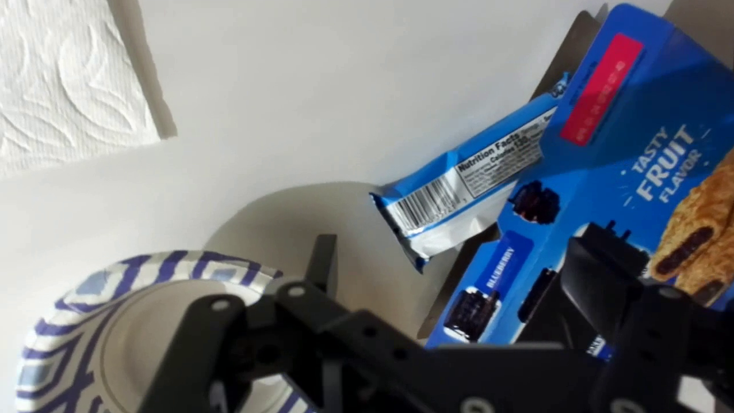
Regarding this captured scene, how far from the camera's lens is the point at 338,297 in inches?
9.41

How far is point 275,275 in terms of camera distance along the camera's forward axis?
0.625ft

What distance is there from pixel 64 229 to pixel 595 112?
0.253m

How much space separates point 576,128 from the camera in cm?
19.6

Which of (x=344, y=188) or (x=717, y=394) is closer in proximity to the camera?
(x=717, y=394)

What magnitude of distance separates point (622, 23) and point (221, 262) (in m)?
0.204

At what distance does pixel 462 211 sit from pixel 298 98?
9.6cm

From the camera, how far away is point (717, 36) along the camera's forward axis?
0.775ft

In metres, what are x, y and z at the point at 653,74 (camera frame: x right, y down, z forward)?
(0.129, -0.060, 0.189)

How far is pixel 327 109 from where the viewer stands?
0.206 m

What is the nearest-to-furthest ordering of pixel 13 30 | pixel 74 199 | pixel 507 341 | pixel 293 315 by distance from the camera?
pixel 293 315
pixel 13 30
pixel 74 199
pixel 507 341

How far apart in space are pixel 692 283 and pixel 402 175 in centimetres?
17.2

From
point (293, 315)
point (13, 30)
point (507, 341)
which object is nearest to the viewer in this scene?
point (293, 315)

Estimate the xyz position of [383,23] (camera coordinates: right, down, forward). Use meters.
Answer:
(0.008, -0.086, 0.198)

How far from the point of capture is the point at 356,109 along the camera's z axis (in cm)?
20.9

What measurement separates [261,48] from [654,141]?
18.9 cm

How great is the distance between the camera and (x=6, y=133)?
18.0 cm

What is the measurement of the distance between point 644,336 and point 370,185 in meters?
0.150

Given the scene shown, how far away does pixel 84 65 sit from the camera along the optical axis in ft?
0.582

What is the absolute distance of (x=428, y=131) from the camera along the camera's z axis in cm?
21.9

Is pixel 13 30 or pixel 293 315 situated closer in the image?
pixel 293 315

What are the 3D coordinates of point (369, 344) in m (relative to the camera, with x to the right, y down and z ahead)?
(0.001, 0.029, 0.087)

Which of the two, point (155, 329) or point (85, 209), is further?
point (155, 329)
